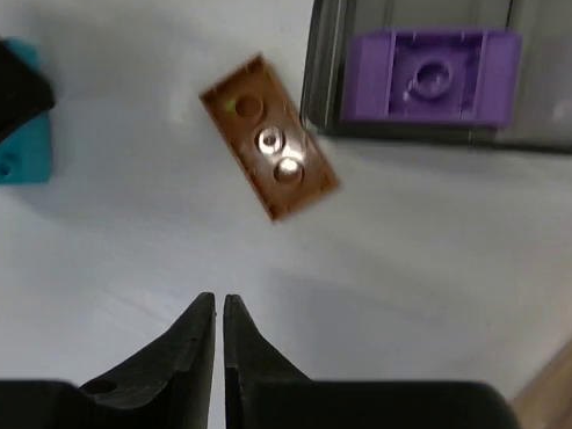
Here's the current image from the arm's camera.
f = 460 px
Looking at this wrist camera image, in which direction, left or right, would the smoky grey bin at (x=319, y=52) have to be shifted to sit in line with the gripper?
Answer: Left
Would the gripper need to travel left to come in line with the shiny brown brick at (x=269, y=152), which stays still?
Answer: No
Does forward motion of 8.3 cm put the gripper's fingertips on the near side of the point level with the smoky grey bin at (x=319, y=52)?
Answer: Yes
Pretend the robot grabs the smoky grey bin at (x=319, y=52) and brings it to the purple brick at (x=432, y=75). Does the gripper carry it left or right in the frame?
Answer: Right
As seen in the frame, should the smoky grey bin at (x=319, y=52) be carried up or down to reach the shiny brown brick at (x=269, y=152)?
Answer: Down
